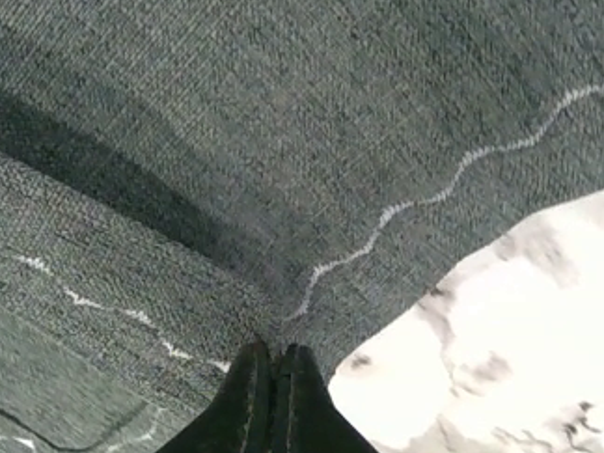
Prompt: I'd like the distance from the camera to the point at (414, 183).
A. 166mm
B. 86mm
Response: A. 166mm

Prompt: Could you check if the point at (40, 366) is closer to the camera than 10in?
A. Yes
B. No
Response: A. Yes

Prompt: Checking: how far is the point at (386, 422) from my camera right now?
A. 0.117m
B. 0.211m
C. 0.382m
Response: B. 0.211m

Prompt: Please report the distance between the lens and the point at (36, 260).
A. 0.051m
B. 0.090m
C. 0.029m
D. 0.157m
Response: D. 0.157m

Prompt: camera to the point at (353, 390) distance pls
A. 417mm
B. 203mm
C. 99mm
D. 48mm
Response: B. 203mm

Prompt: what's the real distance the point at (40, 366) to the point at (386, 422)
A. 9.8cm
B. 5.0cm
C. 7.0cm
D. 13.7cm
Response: A. 9.8cm

